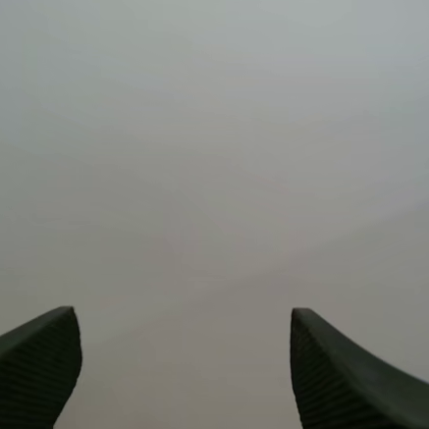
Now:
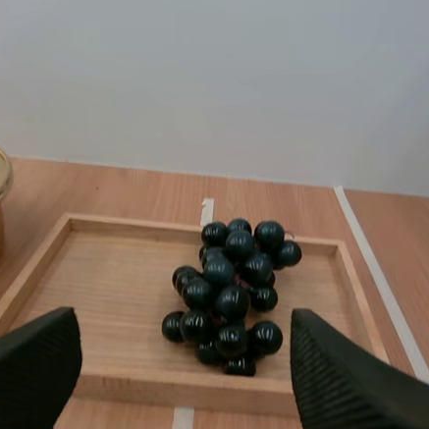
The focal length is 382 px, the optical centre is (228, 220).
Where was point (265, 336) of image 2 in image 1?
out of view
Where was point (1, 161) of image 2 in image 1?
out of view
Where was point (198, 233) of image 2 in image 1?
out of view
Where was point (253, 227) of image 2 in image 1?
out of view
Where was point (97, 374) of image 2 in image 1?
out of view
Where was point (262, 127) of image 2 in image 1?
out of view
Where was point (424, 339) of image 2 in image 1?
out of view
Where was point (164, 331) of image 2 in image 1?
out of view
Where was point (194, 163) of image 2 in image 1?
out of view
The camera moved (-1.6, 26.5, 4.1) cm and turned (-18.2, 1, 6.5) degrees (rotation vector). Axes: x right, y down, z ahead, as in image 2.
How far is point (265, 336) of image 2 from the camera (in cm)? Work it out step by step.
Match in image 1: out of view, so can't triangulate
Depth ≈ 22.7 cm
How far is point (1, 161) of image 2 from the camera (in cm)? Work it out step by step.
Match in image 1: out of view, so can't triangulate
Depth ≈ 31.3 cm
